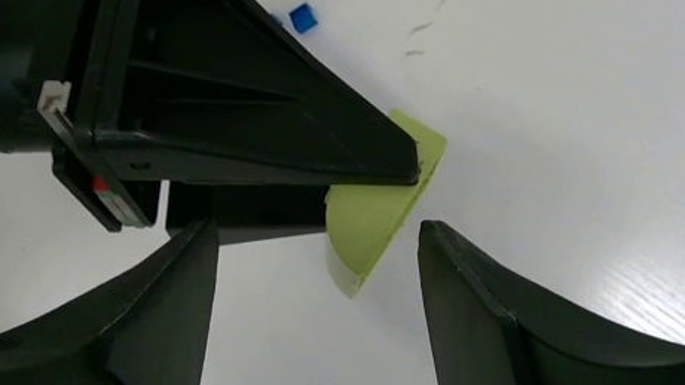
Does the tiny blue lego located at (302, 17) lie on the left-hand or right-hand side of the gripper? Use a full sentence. For alignment with the tiny blue lego located at (302, 17), the direction of travel is left.
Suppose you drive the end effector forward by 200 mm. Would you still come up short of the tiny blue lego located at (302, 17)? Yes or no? Yes.
